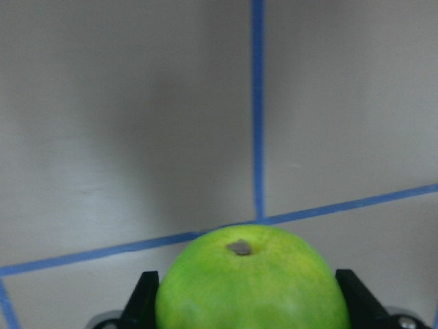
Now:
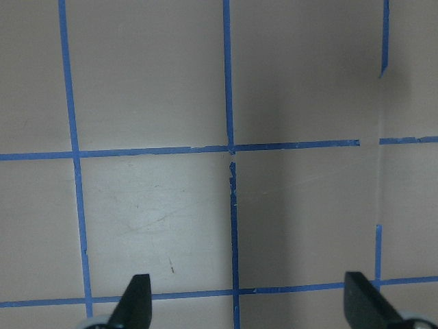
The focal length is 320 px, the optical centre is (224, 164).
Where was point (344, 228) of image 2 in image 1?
out of view
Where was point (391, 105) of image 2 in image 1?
out of view
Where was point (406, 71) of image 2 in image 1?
out of view
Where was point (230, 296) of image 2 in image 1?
out of view
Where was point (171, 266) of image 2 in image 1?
out of view
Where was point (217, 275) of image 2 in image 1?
out of view
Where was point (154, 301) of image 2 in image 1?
out of view
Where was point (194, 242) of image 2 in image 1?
out of view
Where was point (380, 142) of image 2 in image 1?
out of view
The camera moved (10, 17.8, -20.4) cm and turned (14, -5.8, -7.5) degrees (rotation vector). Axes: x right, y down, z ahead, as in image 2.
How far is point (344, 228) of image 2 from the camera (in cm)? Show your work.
Match in image 1: out of view, so can't triangulate
Depth ≈ 53.0 cm
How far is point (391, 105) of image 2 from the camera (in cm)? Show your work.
Match in image 1: out of view, so can't triangulate
Depth ≈ 49.6 cm
